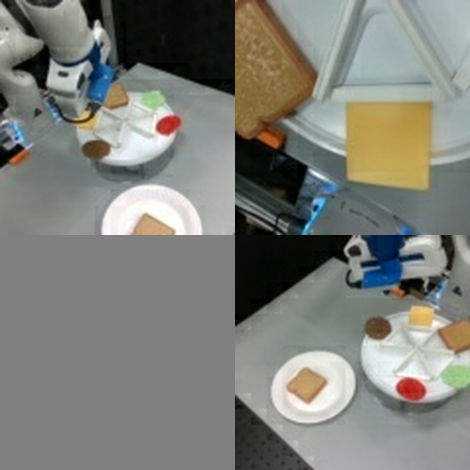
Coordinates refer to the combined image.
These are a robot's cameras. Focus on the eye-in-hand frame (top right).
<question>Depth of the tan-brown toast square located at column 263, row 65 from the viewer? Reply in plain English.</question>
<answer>About 21.8 cm from the camera.</answer>
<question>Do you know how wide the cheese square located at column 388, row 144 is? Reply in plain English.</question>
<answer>It's about 6.2 cm across.</answer>
